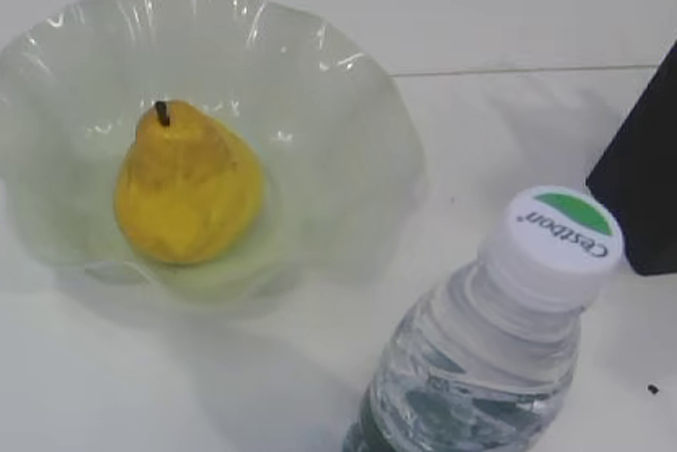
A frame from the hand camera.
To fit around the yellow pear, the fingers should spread 69mm.
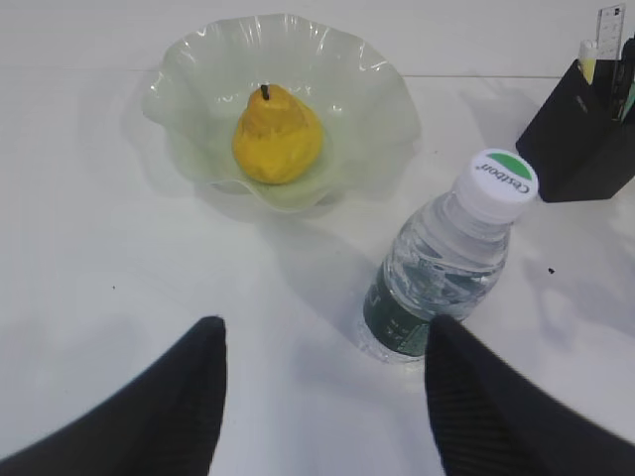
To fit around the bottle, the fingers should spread 56mm.
